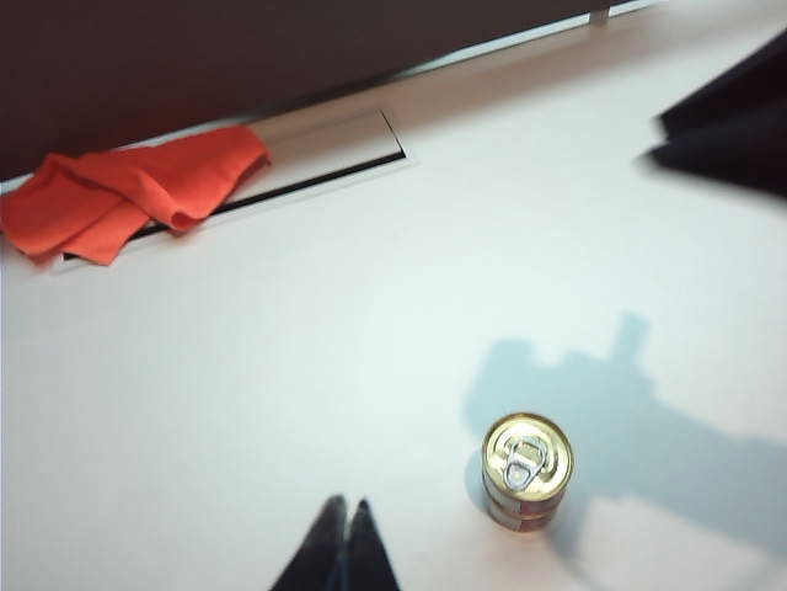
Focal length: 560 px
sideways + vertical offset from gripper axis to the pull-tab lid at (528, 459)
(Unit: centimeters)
right 8.2 centimeters, down 17.0 centimeters
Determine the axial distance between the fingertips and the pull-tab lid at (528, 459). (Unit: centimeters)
18.4 centimeters
